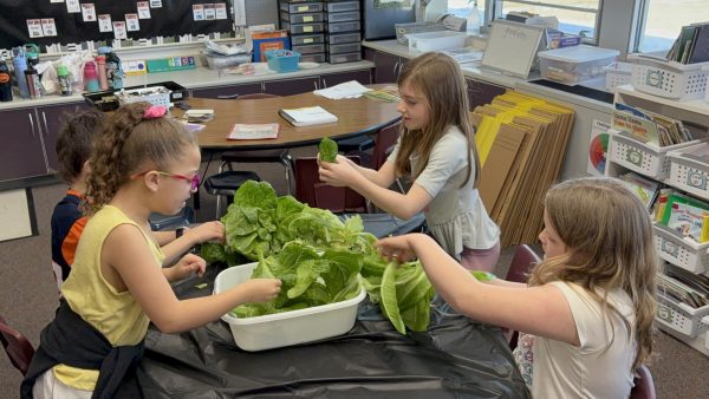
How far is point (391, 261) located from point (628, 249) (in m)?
0.54

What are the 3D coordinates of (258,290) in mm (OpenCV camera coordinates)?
(-203, 193, 1370)

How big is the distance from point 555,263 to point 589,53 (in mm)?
2818

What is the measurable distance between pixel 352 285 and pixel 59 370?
67 cm

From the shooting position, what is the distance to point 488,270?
228cm

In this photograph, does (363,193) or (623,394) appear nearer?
(623,394)

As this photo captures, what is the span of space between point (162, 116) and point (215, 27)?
13.8 feet

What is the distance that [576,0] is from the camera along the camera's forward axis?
4.41 m

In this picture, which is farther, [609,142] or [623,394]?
[609,142]

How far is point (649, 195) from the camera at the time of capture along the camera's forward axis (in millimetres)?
2896

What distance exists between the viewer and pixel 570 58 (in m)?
3.68

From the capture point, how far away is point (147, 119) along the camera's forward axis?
1487mm

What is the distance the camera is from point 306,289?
1461mm

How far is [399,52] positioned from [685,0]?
2003mm

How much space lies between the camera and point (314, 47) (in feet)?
17.9

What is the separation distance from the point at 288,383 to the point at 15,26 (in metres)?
4.54

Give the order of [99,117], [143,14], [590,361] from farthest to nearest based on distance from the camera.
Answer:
[143,14], [99,117], [590,361]

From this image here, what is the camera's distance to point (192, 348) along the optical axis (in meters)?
1.44

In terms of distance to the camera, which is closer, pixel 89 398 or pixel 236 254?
pixel 89 398

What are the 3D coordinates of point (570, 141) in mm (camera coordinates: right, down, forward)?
(1190, -323, 3594)

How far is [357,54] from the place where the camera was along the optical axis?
5.56 m

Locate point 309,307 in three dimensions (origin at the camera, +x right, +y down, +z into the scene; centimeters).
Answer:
(-10, 24, 144)

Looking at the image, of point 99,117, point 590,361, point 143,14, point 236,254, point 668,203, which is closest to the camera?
point 590,361
